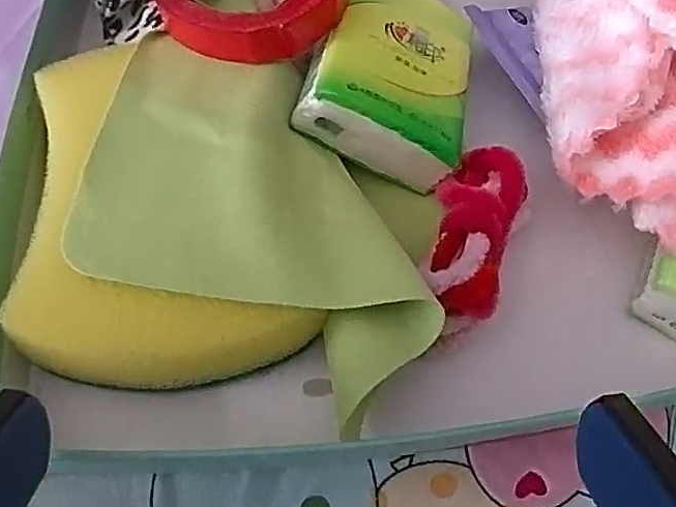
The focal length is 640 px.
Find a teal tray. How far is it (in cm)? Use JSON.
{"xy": [7, 184], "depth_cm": 15.7}
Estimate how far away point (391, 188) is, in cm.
18.7
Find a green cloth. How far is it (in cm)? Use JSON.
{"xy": [214, 192], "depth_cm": 15.1}
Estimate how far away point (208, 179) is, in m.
0.15
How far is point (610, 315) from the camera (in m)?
0.17
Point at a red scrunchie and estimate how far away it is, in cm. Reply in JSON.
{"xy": [477, 226], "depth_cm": 16.3}
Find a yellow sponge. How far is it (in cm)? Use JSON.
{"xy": [130, 319], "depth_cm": 13.6}
